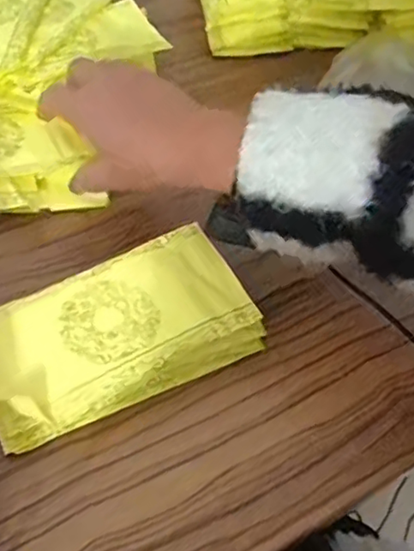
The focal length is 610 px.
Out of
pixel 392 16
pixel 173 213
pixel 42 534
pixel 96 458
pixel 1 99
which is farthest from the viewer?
pixel 392 16

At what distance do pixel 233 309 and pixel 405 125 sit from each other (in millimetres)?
156

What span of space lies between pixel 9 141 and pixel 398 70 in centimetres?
34.4

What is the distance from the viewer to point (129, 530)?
34.8 cm

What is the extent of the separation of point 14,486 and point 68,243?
182 millimetres

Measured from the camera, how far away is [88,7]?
0.580 m

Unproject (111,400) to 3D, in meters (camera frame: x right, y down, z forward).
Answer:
(-0.060, 0.078, 0.381)

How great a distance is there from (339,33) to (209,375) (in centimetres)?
41.9

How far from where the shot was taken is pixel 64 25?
54.7 centimetres

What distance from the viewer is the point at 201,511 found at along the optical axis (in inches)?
14.13

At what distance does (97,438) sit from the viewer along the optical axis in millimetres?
383

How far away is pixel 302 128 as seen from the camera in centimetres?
35.9

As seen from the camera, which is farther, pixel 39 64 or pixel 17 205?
pixel 39 64

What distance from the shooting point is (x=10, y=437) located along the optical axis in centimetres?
36.0

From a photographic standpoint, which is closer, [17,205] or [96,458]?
[96,458]

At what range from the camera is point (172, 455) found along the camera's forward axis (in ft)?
1.248

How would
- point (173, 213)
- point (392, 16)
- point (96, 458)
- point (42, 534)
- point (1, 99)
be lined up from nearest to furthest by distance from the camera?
point (42, 534) → point (96, 458) → point (173, 213) → point (1, 99) → point (392, 16)

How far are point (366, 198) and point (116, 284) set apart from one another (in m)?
0.168

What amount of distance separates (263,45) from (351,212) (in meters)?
0.365

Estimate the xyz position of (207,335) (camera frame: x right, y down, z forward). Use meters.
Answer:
(0.000, 0.038, 0.390)

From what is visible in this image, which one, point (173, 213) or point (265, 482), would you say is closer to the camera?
point (265, 482)

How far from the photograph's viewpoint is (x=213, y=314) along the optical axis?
399 mm

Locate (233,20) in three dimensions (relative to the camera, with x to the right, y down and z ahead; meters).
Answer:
(0.027, -0.259, 0.611)
